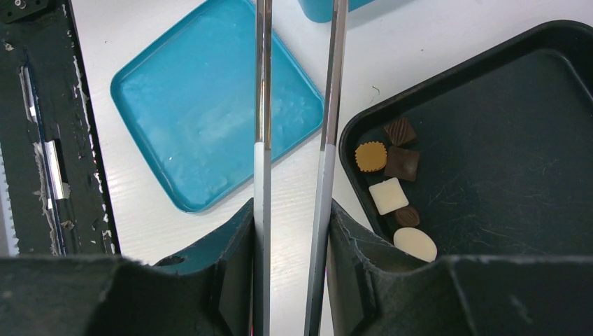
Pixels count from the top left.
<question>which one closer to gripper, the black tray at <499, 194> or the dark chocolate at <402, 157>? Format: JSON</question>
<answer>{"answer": "dark chocolate"}</answer>
